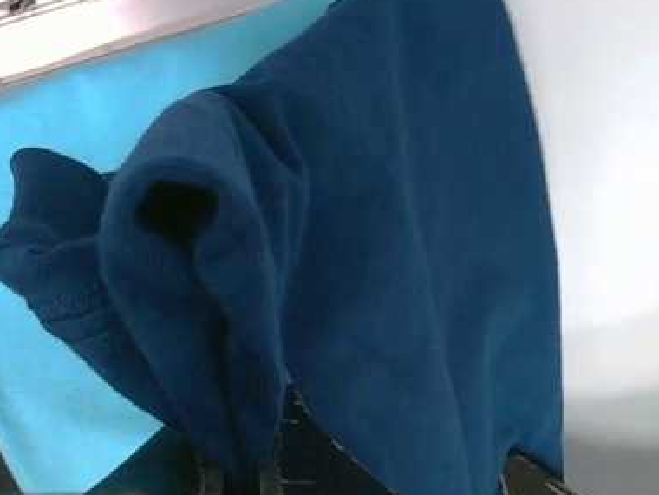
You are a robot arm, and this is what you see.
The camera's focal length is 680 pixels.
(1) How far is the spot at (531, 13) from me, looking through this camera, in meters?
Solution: ~0.277 m
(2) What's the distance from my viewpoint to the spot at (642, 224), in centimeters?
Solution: ~31.0 cm
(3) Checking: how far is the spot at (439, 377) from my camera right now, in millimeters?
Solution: ~211 mm
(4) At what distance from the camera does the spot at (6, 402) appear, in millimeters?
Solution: ~242 mm
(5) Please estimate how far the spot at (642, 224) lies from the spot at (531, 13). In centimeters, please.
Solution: ~10.5 cm
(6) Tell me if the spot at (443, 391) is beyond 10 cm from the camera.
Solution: yes
